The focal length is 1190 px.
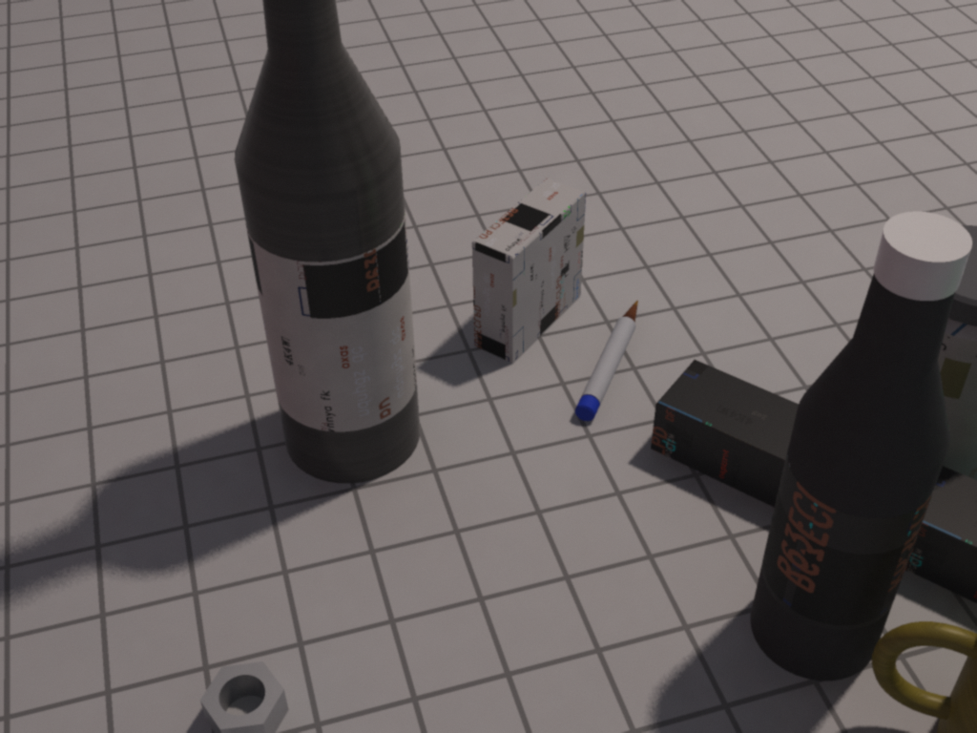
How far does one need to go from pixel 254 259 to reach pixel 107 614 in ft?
0.618

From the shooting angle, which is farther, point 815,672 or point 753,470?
point 753,470

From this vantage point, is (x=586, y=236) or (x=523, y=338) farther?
(x=586, y=236)

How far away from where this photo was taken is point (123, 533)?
0.620 meters

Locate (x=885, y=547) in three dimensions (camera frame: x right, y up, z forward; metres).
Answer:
(0.162, -0.074, 0.486)

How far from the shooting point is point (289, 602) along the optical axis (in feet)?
1.924

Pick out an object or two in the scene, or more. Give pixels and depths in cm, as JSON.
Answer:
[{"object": "bottle", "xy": [862, 462], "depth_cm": 45.7}, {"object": "box", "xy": [528, 268], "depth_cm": 68.2}]

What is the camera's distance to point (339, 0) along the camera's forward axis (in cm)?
108.0

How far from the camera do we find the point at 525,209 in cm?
69.5

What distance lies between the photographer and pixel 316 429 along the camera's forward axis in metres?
0.620

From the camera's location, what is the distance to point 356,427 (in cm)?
61.6

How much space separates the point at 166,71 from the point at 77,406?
399 mm

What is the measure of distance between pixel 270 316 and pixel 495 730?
0.731 ft

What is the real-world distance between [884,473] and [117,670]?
35.6 centimetres

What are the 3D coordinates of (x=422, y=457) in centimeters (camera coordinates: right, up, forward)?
(-3.7, -5.0, 65.8)

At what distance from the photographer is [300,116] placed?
0.508 m

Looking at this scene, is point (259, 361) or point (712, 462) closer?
point (712, 462)

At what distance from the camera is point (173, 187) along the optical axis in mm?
858
